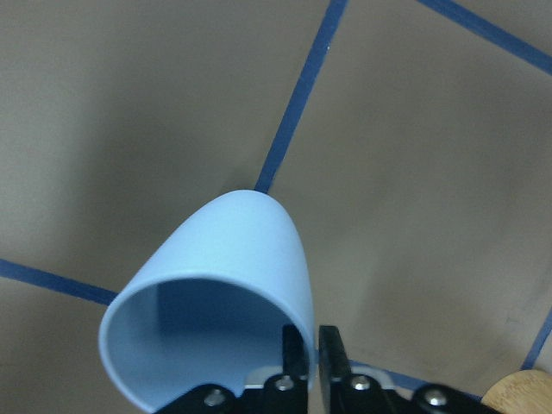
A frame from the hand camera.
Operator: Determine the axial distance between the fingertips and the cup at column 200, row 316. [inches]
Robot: Approx. 1.9 in
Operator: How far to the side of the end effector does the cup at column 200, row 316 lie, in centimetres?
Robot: 5.3 cm to the left
